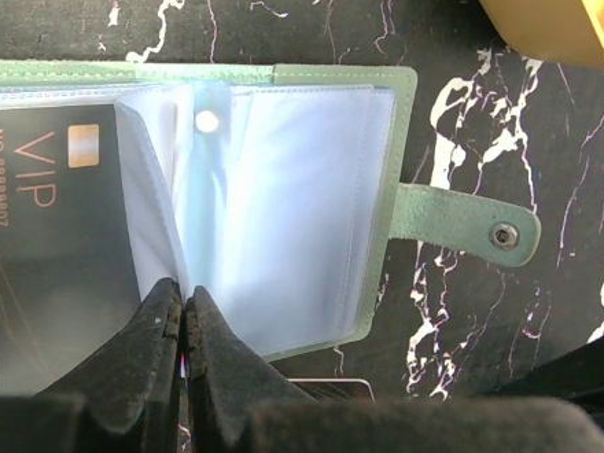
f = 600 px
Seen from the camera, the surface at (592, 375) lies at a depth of 16.0cm.
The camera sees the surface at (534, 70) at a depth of 25.2cm.
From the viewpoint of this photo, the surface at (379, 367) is 26.2cm away.
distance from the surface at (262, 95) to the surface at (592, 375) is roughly 11.2cm
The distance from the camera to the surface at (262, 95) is 17.6cm.
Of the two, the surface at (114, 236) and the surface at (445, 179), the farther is the surface at (445, 179).
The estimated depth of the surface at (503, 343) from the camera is 31.0cm.
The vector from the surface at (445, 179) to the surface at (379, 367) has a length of 8.3cm.
